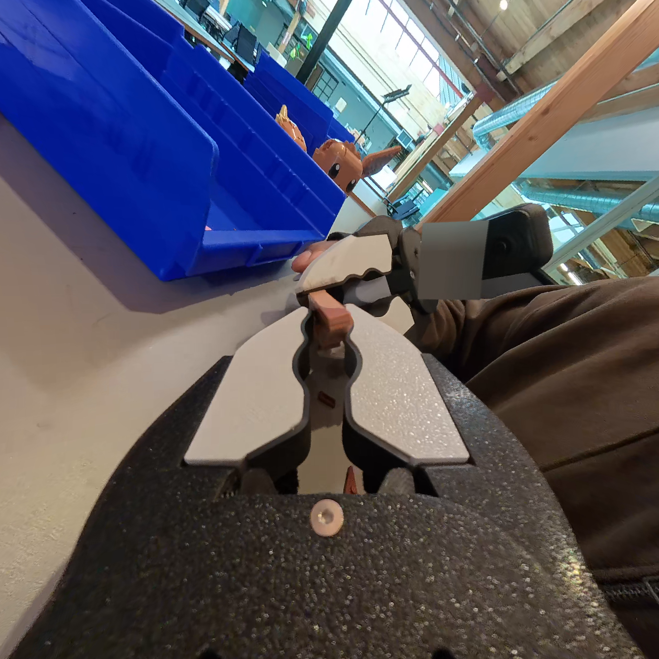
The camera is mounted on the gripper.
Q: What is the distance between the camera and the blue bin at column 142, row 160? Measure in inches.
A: about 6.1 inches
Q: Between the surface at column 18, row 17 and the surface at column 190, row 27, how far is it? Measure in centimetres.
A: about 264.5 centimetres
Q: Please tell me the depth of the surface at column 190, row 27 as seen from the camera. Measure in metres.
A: about 1.870 metres
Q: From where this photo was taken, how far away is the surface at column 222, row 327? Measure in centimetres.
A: about 20.4 centimetres
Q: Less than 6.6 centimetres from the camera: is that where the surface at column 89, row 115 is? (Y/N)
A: N
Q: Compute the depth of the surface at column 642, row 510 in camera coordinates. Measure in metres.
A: about 0.172 metres
